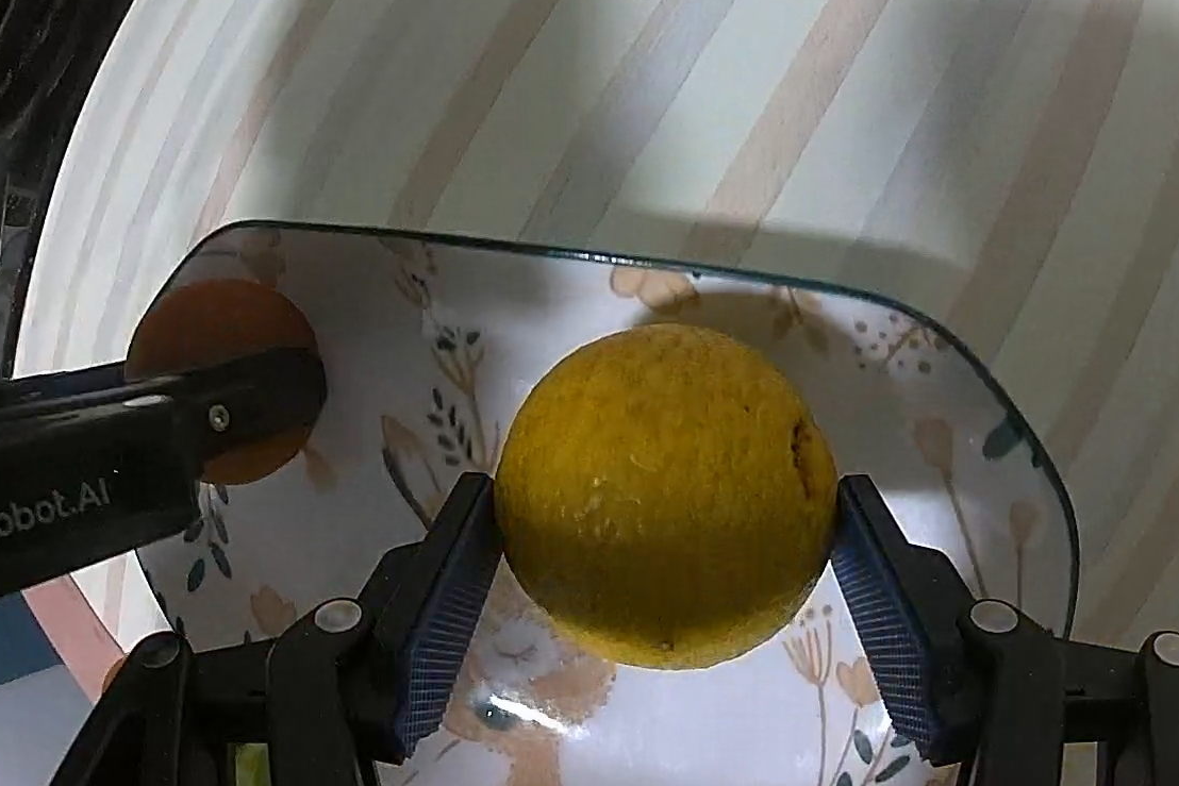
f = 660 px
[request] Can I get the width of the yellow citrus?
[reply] 5.4 centimetres.
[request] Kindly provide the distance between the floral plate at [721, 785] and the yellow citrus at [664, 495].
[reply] 11.4 centimetres.
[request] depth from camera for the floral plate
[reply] 14.2 centimetres.
